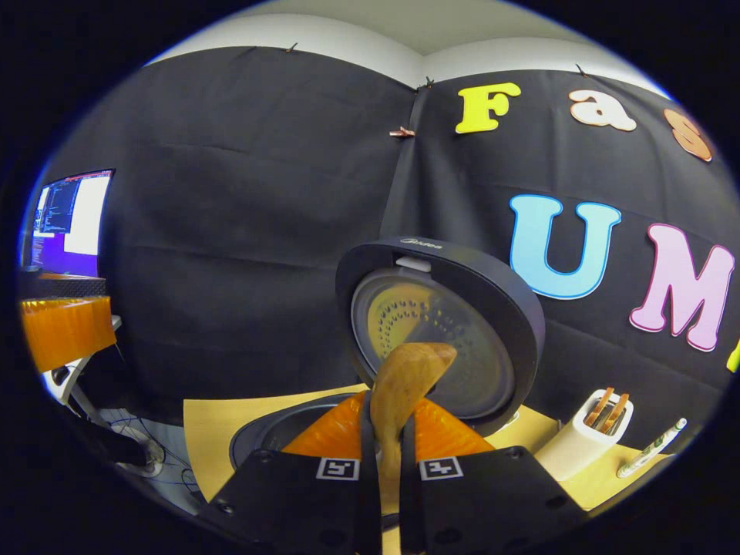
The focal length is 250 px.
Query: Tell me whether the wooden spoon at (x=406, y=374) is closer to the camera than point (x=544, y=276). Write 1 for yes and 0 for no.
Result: 1
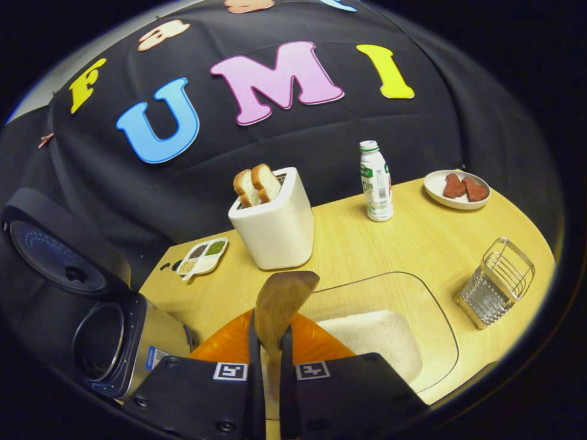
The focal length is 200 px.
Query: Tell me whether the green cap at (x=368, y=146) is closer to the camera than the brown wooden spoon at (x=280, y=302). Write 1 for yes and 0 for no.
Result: 0
